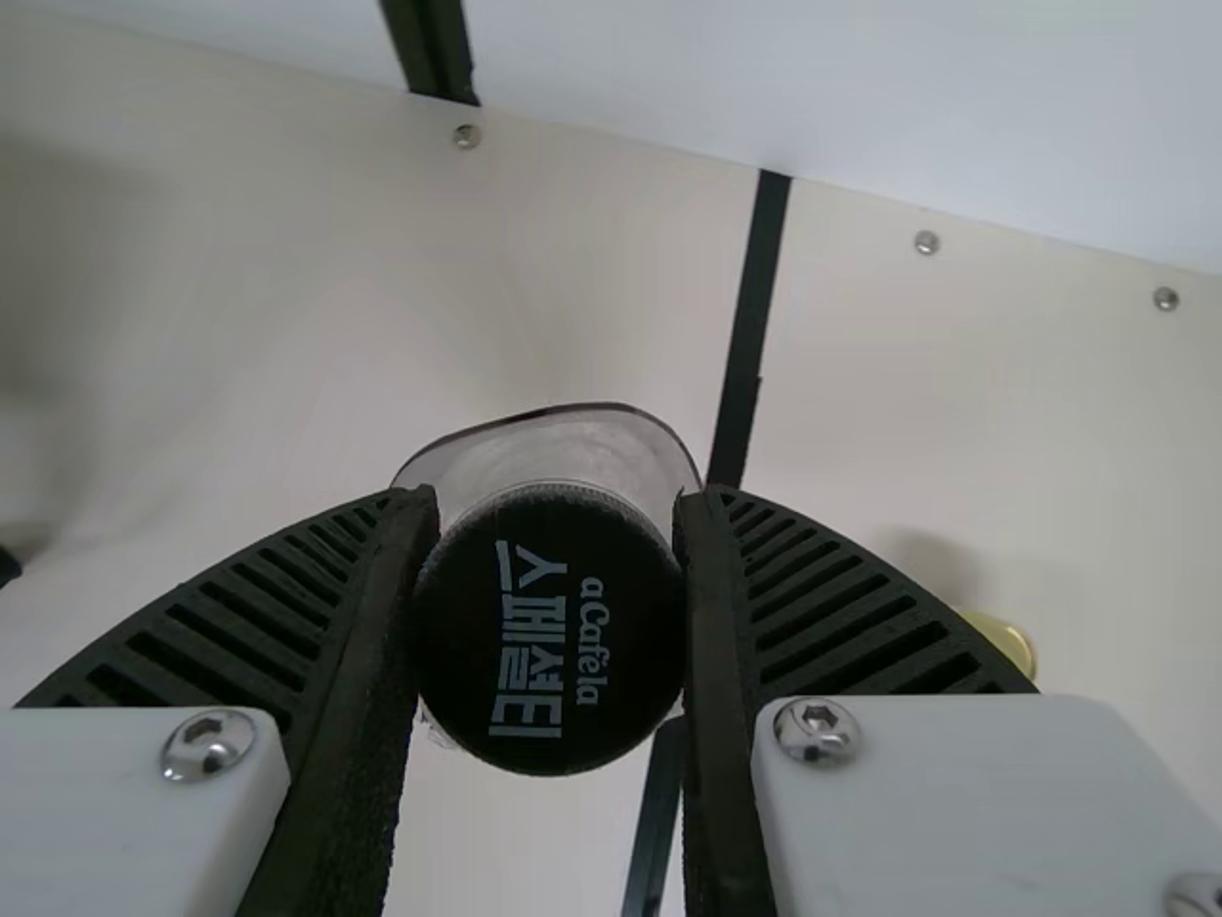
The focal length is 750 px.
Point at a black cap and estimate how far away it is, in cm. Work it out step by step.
Location: (548, 597)
Endpoints: (546, 483), (555, 774)
Span in pixels = √((555 - 546)² + (774 - 483)²) = 291 px
Real span ≈ 4.0 cm
Depth = focal length · real span / span in pixels = 750 · 4.0 / 291 = 10.3 cm
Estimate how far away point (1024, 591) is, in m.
0.389
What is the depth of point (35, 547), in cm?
35.9
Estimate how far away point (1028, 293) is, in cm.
41.1
